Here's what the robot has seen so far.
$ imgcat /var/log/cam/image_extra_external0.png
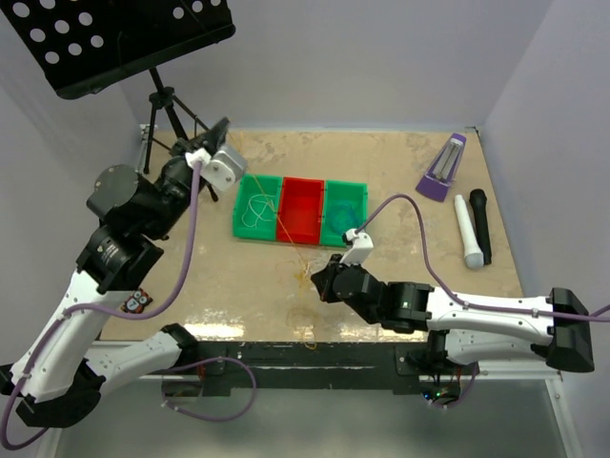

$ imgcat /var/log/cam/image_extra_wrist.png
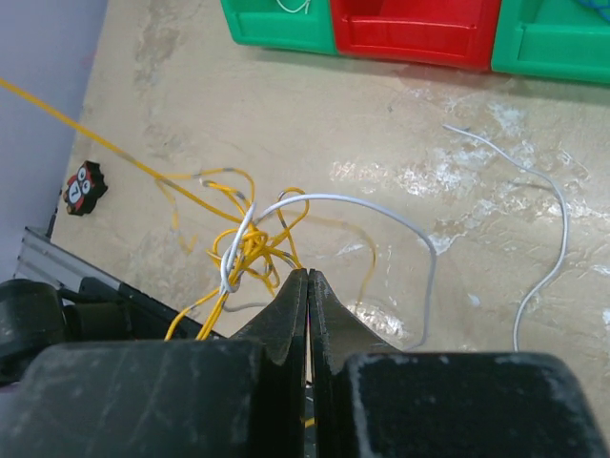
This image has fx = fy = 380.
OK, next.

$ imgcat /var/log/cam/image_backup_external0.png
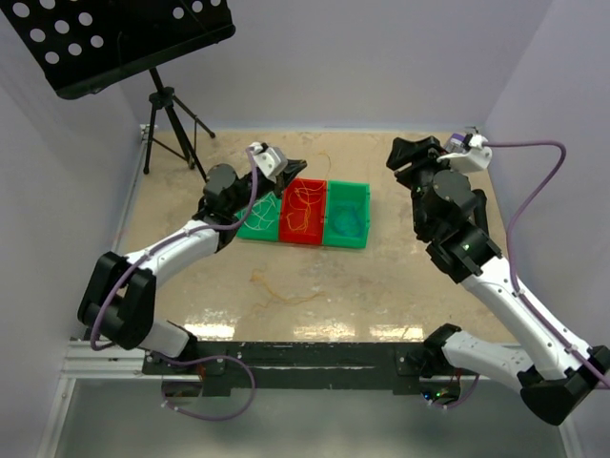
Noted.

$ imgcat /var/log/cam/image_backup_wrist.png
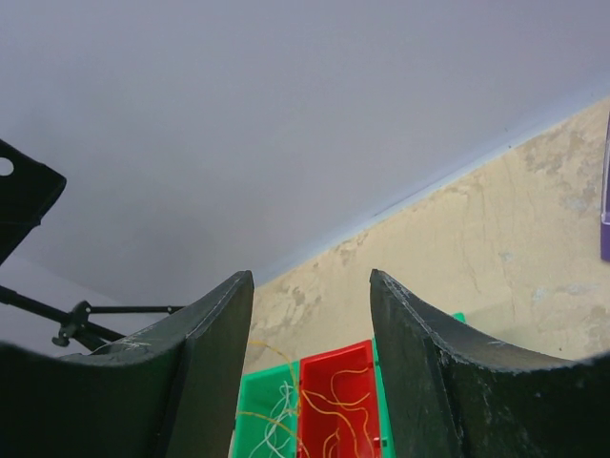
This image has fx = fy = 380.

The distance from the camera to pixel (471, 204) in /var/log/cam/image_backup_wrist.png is 59 centimetres.
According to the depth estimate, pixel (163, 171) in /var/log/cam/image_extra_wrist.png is 44 centimetres from the camera.
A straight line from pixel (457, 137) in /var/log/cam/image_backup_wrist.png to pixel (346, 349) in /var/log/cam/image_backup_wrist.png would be 39 centimetres long.
